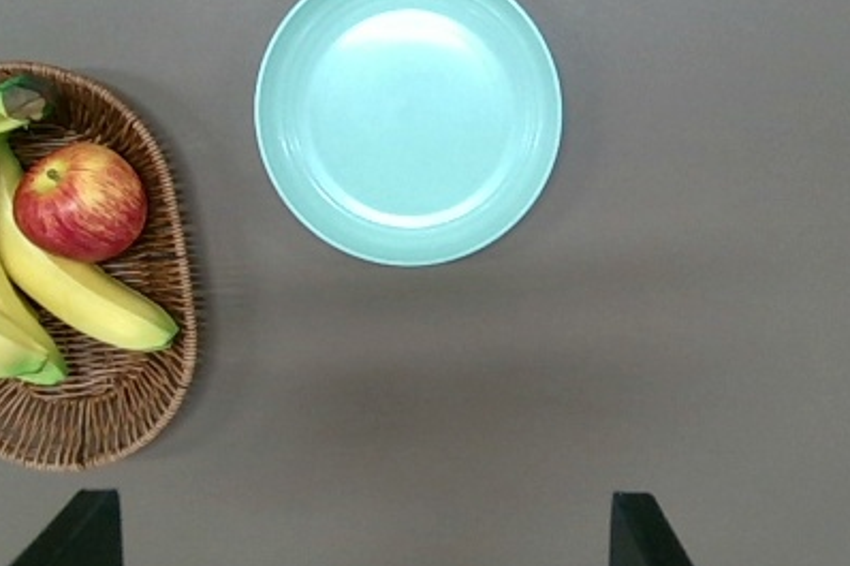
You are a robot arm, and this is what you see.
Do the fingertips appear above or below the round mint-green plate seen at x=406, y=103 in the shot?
Below

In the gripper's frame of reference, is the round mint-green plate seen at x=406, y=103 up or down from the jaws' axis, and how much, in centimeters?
Up: 9.0 centimeters

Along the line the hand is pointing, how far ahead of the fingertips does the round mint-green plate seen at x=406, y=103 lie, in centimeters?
About 39.7 centimeters

